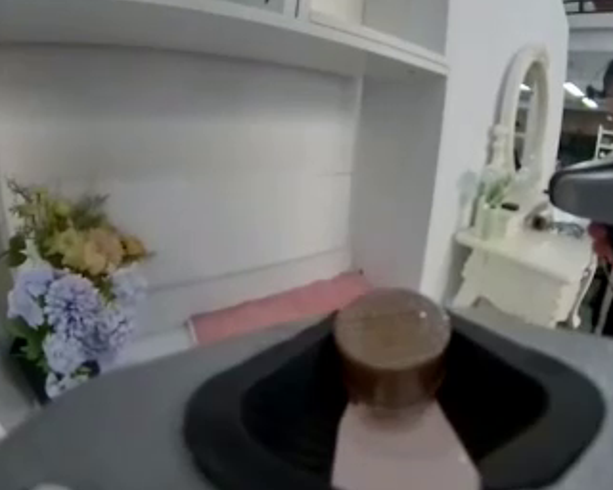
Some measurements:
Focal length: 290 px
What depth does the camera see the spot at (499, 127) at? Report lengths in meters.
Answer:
0.884
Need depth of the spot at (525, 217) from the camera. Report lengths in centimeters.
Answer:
99.4
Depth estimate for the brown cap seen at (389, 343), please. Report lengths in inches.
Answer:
3.6
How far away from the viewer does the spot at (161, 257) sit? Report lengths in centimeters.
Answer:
53.8
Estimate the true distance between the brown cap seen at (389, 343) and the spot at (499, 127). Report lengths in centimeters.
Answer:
116.2
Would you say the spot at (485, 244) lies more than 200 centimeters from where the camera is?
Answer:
No.
